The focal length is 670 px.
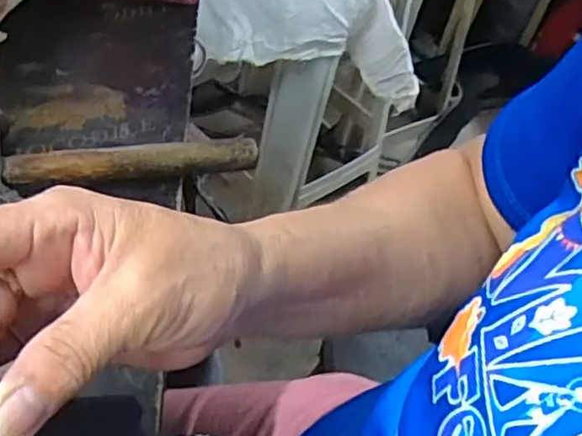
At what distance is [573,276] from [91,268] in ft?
0.51

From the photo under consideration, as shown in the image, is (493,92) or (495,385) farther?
(493,92)

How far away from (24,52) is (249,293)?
0.35 metres

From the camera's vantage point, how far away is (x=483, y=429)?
0.739ft

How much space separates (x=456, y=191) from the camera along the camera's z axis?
36.0cm

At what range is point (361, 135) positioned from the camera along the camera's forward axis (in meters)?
1.54

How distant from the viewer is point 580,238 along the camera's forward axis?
0.23 metres

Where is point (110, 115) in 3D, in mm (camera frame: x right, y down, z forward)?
(-133, -75, 476)

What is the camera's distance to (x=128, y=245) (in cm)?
21.9

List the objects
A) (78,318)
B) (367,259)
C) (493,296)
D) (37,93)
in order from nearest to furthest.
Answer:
(78,318)
(493,296)
(367,259)
(37,93)

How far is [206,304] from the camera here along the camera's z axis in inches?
8.89

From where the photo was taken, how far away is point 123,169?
41.8cm

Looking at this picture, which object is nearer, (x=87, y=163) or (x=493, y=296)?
(x=493, y=296)

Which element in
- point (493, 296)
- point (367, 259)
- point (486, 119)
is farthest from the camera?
point (486, 119)

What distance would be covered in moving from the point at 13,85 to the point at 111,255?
1.047ft

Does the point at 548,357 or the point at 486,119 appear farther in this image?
the point at 486,119

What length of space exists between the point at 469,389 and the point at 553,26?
1.75 metres

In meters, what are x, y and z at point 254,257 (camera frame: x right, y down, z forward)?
(-0.014, 0.015, 0.252)

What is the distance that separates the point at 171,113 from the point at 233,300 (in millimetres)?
283

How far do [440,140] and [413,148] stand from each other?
77 mm

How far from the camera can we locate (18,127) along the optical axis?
45.2cm

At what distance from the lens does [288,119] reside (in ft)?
3.77

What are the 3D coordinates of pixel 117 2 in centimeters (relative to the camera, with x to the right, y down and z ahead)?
(-15.3, -19.1, 56.9)
